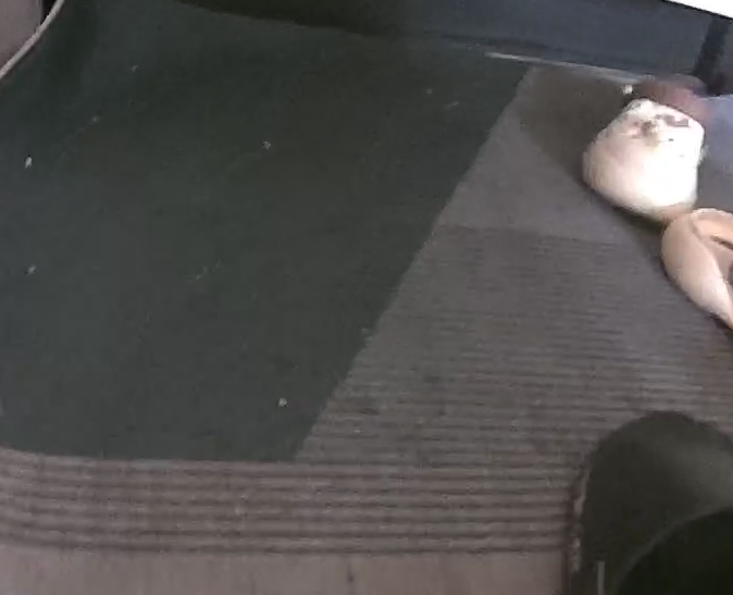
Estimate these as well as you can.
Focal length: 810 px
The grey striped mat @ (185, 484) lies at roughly 40.5 centimetres from the camera.
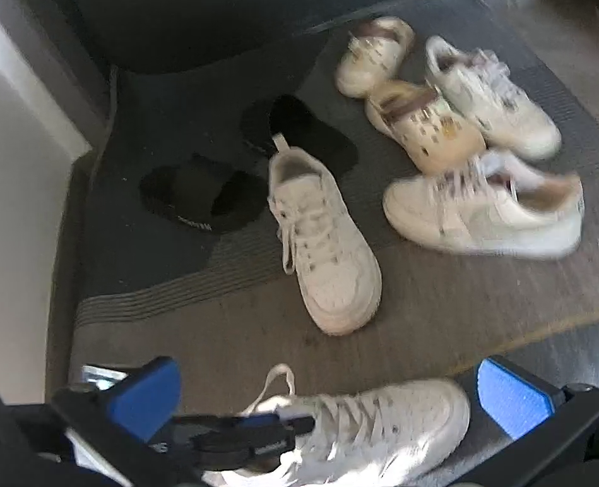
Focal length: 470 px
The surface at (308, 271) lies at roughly 58.8 centimetres from the camera.
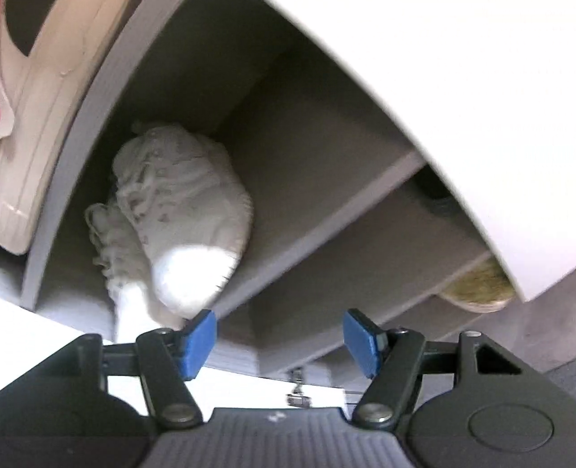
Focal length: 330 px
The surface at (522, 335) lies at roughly 51.1 centimetres from the camera.
